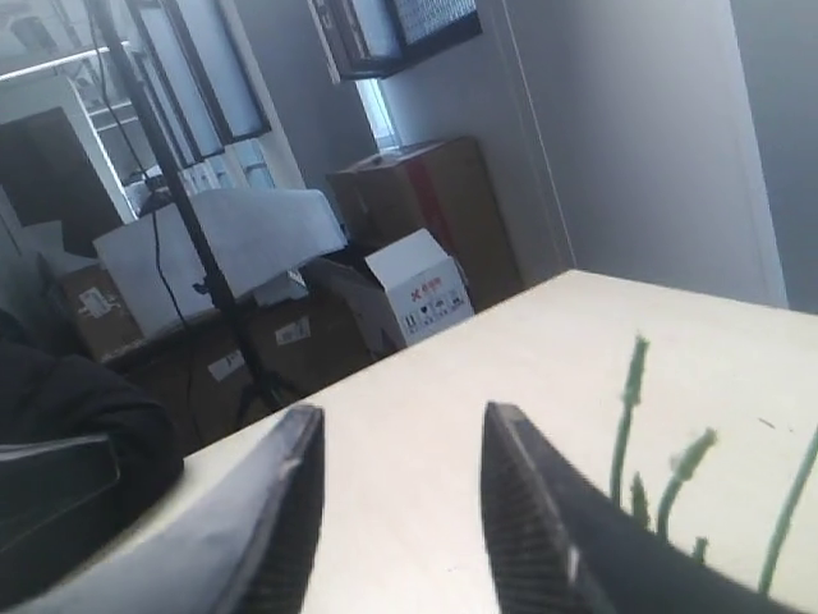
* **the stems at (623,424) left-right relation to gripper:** right
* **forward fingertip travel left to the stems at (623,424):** 0.34 m
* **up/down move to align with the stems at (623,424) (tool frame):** down 0.22 m
